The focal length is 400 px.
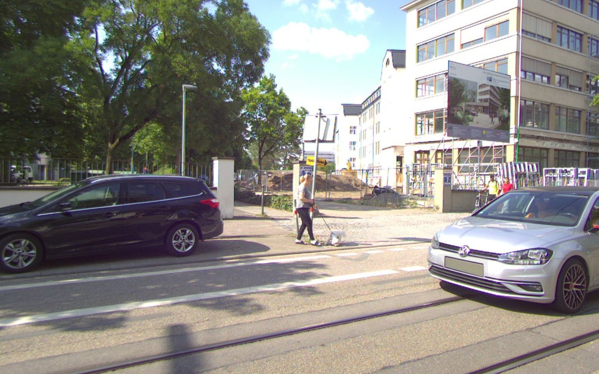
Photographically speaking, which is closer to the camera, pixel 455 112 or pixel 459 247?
pixel 459 247

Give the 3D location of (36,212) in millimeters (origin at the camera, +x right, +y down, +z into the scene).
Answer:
(-4197, 388, 6248)

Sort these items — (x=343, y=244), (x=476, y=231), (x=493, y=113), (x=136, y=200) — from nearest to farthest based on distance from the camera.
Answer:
1. (x=476, y=231)
2. (x=136, y=200)
3. (x=343, y=244)
4. (x=493, y=113)

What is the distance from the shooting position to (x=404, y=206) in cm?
1899

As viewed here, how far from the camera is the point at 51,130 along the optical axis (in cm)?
1977

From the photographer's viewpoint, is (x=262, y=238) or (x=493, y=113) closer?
(x=262, y=238)

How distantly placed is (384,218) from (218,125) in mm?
8743

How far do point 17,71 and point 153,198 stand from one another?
11.5 meters

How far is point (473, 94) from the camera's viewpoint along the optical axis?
66.2ft

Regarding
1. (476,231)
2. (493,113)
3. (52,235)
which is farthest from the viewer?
(493,113)

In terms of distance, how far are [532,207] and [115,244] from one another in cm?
731

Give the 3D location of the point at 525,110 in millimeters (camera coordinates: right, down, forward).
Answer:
(24665, -8055, 44392)

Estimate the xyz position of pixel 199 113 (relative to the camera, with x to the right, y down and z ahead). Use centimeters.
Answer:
(-443, -309, 1736)

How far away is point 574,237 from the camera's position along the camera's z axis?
16.1 ft

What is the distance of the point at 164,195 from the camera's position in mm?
7439

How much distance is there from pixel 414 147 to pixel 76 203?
43201 mm

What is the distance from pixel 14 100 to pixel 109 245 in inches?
632

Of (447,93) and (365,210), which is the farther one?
(447,93)

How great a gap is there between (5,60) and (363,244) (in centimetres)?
1471

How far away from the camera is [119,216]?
6.93m

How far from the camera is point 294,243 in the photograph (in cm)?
916

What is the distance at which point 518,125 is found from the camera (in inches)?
1451

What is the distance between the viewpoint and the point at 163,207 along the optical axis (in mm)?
7340
